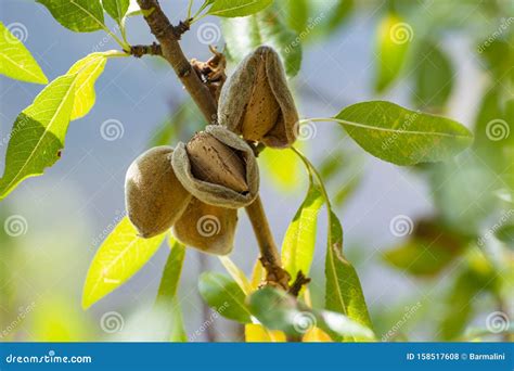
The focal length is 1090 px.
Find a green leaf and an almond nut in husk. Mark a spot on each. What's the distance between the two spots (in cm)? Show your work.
Green leaf: pixel (338, 269), depth ≈ 42.2 cm
Almond nut in husk: pixel (259, 101), depth ≈ 39.9 cm
Gap across the image ≈ 7.0 cm
Depth gap = 42.2 - 39.9 = 2.3 cm
Distance = √(gap across the image² + depth gap²) = √(7.0² + 2.3²) = 7.4 cm
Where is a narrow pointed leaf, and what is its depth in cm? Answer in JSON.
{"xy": [403, 132], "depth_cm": 42.4}
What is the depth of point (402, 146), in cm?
42.3
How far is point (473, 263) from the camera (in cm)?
47.8
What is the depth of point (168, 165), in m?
0.40
